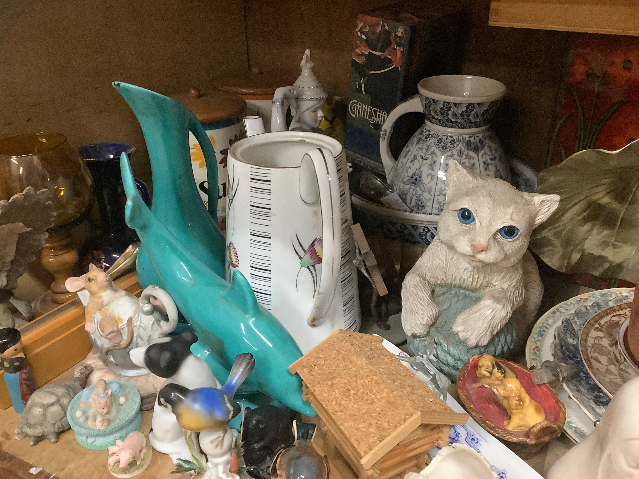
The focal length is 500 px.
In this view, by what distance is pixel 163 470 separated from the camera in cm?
44

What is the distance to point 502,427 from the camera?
413 mm

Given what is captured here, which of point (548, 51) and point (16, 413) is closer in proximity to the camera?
point (16, 413)

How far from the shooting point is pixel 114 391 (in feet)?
1.57

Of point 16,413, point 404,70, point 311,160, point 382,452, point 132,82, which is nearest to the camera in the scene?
point 382,452

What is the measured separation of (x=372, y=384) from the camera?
1.19ft

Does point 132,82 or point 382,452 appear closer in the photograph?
point 382,452

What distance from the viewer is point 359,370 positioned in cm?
38

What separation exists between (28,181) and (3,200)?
0.03m

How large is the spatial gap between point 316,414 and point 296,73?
2.02ft

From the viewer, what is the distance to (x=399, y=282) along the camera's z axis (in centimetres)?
63

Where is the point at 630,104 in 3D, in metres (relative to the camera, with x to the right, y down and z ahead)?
(0.32, -0.14, 0.51)

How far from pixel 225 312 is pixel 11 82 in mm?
409

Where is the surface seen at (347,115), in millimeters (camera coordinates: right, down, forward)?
(40, -175, 703)

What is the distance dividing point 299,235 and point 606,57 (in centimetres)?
36

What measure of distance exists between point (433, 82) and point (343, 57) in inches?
9.6

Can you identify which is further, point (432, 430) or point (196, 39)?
point (196, 39)

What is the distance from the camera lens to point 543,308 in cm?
61

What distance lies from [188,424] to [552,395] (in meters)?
0.30

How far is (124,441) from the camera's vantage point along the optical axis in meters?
0.44

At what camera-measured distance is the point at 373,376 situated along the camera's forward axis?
37cm

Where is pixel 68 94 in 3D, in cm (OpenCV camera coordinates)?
(-33, -19, 66)

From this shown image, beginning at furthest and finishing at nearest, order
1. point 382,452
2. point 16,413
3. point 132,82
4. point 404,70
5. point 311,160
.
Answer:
point 132,82, point 404,70, point 16,413, point 311,160, point 382,452
